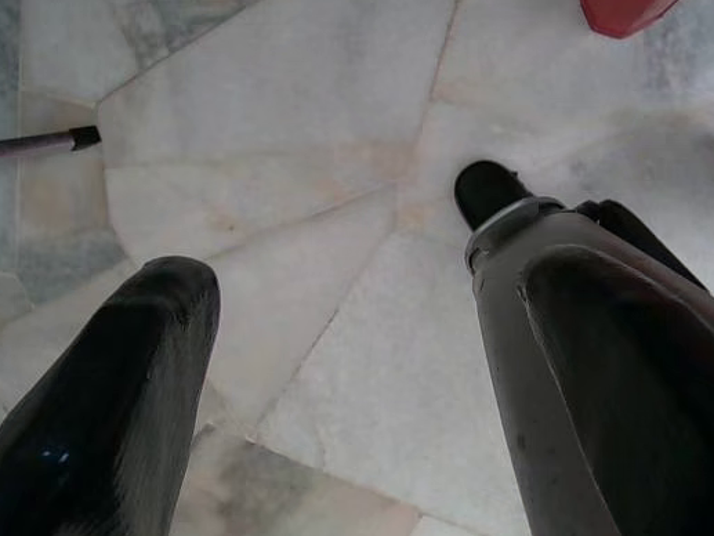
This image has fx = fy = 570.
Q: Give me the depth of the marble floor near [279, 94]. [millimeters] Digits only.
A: 617
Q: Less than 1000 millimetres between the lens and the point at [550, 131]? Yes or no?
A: yes
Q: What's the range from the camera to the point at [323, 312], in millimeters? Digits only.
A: 655
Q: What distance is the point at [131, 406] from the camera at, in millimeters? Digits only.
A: 61
